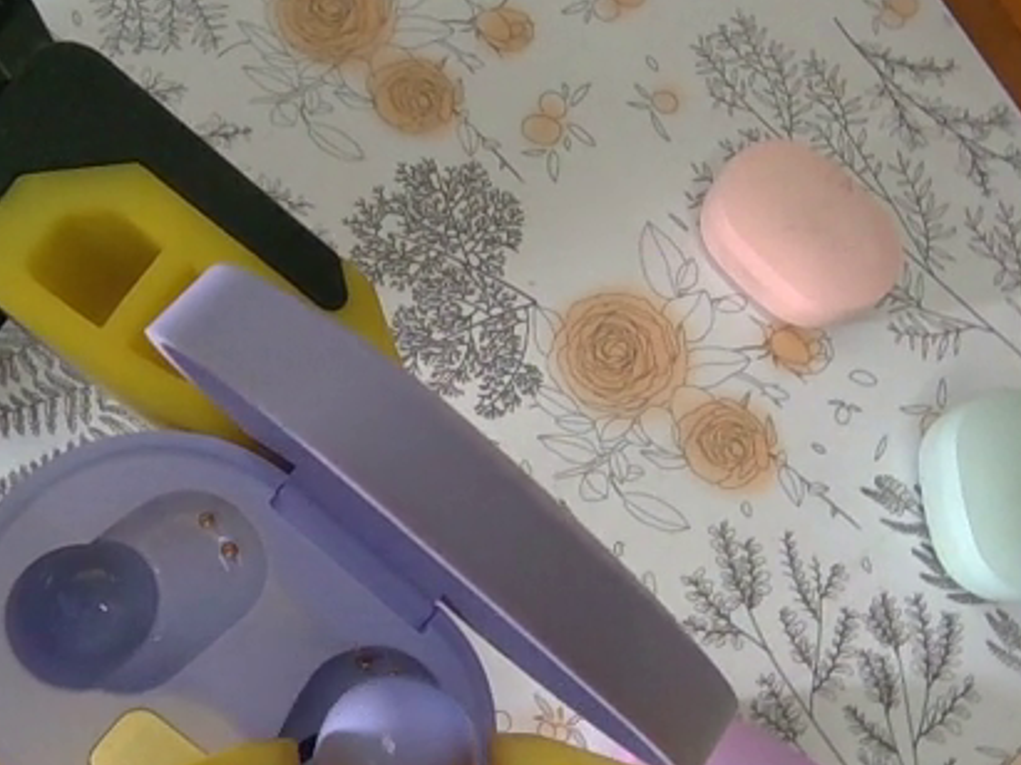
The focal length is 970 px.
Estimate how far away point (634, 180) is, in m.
0.309
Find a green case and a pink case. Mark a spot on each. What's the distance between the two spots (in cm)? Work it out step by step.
Green case: pixel (1012, 497), depth ≈ 26.0 cm
Pink case: pixel (801, 232), depth ≈ 27.9 cm
Difference across the image ≈ 9.0 cm
Depth difference = 27.9 - 26.0 = 1.9 cm
Distance = √(difference across the image² + depth difference²) = √(9.0² + 1.9²) = 9.2 cm
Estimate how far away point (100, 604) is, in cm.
9.7
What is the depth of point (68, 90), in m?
0.093
